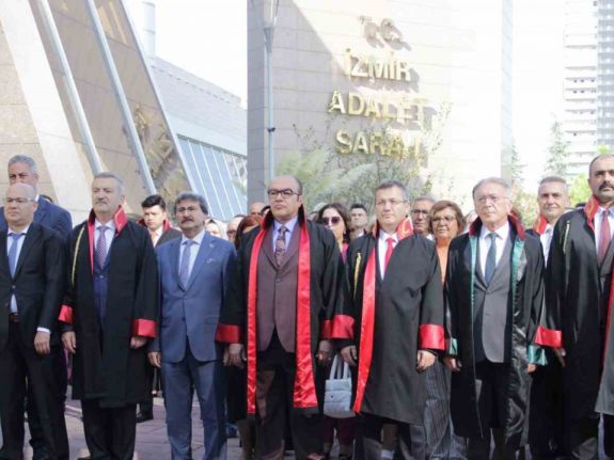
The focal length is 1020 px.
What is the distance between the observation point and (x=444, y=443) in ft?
26.5

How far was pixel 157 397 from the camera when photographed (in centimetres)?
1219

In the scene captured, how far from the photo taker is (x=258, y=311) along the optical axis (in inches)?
287

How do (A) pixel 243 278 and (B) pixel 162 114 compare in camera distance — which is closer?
(A) pixel 243 278

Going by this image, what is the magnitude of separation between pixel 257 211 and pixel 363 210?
3.53ft

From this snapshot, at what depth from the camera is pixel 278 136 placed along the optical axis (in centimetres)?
3725

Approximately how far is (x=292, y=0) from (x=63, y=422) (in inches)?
1228

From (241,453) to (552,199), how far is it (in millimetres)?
3460

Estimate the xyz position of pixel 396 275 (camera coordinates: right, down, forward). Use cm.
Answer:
(62, 32, 708)

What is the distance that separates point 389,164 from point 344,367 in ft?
75.4

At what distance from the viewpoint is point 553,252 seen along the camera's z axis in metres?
7.30

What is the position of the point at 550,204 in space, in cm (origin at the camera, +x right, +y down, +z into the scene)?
(213, -22, 898)

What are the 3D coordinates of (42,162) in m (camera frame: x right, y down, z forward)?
(-3.55, -0.90, 13.74)

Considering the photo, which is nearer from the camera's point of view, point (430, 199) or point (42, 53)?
point (430, 199)

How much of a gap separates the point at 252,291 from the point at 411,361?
1.23 m

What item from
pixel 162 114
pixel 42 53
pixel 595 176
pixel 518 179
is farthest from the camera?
pixel 518 179

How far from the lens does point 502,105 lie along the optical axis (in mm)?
44152

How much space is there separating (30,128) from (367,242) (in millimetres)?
7875

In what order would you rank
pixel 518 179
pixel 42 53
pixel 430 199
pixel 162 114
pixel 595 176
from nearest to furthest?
pixel 595 176, pixel 430 199, pixel 42 53, pixel 162 114, pixel 518 179

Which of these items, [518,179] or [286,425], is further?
[518,179]

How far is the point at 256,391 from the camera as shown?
724 centimetres

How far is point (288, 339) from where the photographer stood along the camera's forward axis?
720 cm

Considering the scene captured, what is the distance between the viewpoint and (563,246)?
7.19m
